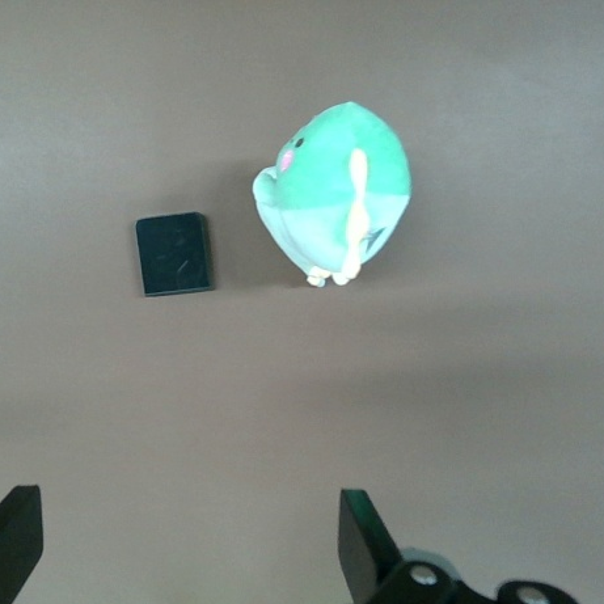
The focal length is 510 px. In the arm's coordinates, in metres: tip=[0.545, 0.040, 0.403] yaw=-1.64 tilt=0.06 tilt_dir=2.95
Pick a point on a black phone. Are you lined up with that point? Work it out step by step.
Black phone: pixel (173, 254)
Going straight down, the gripper lands at: (218, 304)
Error right in the image ≈ -0.047 m
Error up in the image ≈ 0.057 m
Image right, in the arm's axes = (cos(yaw), sin(yaw)) = (cos(-1.64), sin(-1.64)) = (-0.069, -0.998)
Image up, in the arm's axes = (-sin(yaw), cos(yaw)) = (0.998, -0.069)
Move = error right · image right + error up · image up = -0.047 · (-0.069, -0.998) + 0.057 · (0.998, -0.069) = (0.060, 0.043) m
Target = tip + move = (0.545, 0.040) + (0.060, 0.043) = (0.605, 0.083) m
Length of the move = √(0.060² + 0.043²) = 0.074 m
Lined up (within 0.02 m)? 0.074 ≥ 0.02, so no
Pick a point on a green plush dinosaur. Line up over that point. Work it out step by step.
Green plush dinosaur: pixel (334, 190)
Going straight down, the gripper lands at: (218, 304)
Error right in the image ≈ 0.090 m
Error up in the image ≈ 0.111 m
Image right, in the arm's axes = (cos(yaw), sin(yaw)) = (cos(-1.64), sin(-1.64)) = (-0.069, -0.998)
Image up, in the arm's axes = (-sin(yaw), cos(yaw)) = (0.998, -0.069)
Move = error right · image right + error up · image up = 0.090 · (-0.069, -0.998) + 0.111 · (0.998, -0.069) = (0.105, -0.097) m
Target = tip + move = (0.545, 0.040) + (0.105, -0.097) = (0.650, -0.057) m
Length of the move = √(0.105² + (-0.097)²) = 0.143 m
Lined up to begin with (within 0.02 m)? 0.143 ≥ 0.02, so no
